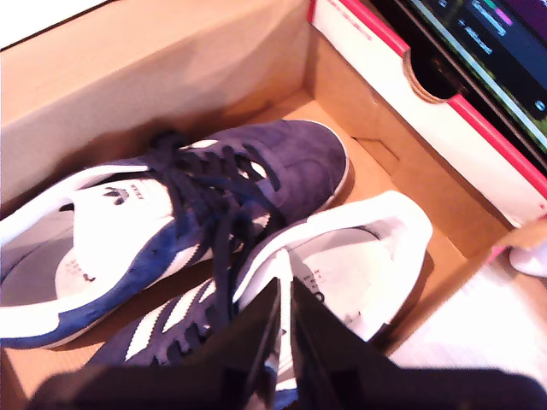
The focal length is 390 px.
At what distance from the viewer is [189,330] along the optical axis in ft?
0.65

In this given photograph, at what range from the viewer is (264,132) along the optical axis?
28.4 cm

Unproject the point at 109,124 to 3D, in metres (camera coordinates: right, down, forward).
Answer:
(-0.109, -0.052, 0.251)

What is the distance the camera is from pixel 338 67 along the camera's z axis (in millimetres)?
292

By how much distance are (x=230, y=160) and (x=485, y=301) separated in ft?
0.74

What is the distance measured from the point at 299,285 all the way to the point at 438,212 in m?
0.21

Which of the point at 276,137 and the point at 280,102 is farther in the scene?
the point at 280,102

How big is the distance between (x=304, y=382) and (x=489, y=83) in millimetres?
196

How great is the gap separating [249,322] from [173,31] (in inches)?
7.97

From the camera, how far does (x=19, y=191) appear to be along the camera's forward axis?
248 mm

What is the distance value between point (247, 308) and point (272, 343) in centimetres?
1.1

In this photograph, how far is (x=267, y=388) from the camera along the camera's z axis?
0.10 meters

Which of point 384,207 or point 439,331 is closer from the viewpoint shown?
point 384,207

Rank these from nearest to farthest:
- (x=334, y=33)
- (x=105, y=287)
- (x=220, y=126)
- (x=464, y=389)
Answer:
(x=464, y=389) < (x=105, y=287) < (x=334, y=33) < (x=220, y=126)

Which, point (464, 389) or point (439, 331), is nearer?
point (464, 389)

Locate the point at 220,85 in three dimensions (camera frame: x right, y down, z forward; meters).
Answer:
(-0.043, -0.088, 0.286)

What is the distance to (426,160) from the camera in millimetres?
270

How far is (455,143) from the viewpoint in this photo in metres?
0.23

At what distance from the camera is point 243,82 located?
29.9 centimetres

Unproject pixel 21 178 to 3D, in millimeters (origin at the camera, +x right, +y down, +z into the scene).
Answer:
(-159, -16, 242)

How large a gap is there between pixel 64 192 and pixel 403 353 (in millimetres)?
252

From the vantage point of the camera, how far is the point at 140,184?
23.1 cm

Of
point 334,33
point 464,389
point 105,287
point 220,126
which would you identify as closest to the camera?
point 464,389
